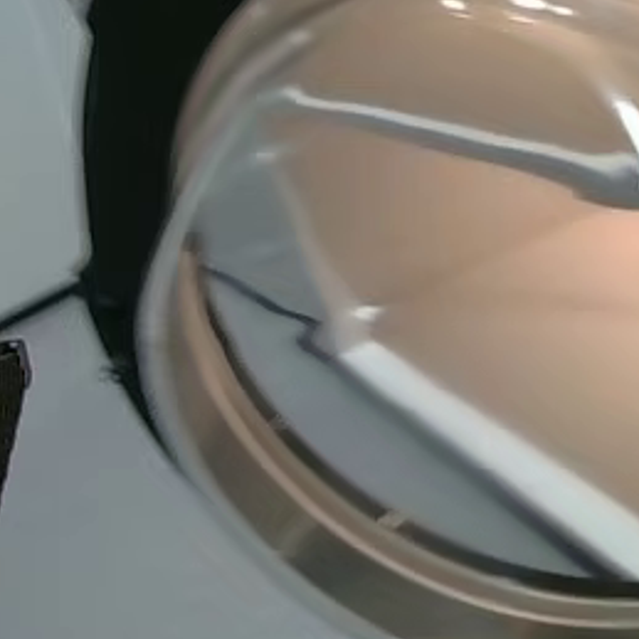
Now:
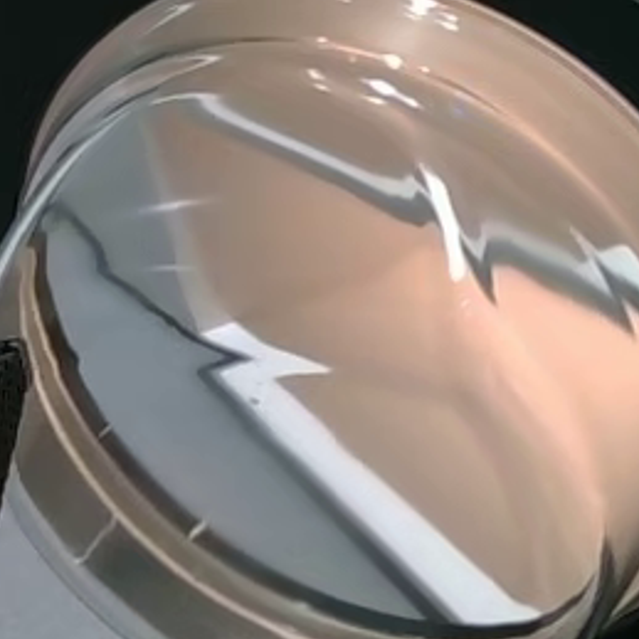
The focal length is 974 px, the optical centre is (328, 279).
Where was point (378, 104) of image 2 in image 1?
[530, 23]
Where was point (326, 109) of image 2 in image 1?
[476, 38]
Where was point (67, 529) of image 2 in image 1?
[259, 522]
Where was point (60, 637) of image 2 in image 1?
out of view
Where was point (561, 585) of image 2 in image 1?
out of view
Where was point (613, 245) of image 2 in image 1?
out of view
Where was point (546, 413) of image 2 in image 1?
out of view
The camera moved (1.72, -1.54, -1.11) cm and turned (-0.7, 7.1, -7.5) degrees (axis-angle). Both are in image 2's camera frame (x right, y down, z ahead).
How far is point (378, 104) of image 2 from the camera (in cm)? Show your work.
Match in image 1: (530, 23)
Lens distortion: small
Without the rotation = (530, 23) rotated by (0.7, -7.1, 7.5) degrees = (439, 36)
Parallax in y = 36 - 104 = -68 px
Pixels from centre = 36 - 279 = -243 px
Depth = (focal length × move down - pixels from centre × move ahead) / parallax = (974 × (-1.54) - (-243) × (-1.11)) / (-68) = (-1499.96 - 269.73) / (-68) = -1769.69 / (-68) = 26.0 cm
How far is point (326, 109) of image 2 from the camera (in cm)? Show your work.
Match in image 1: (476, 38)
Lens distortion: small
Without the rotation = (476, 38) rotated by (0.7, -7.1, 7.5) degrees = (385, 42)
Parallax in y = 42 - 109 = -67 px
Pixels from centre = 42 - 279 = -237 px
Depth = (focal length × move down - pixels from centre × move ahead) / parallax = (974 × (-1.54) - (-237) × (-1.11)) / (-67) = (-1499.96 - 263.07) / (-67) = -1763.03 / (-67) = 26.3 cm
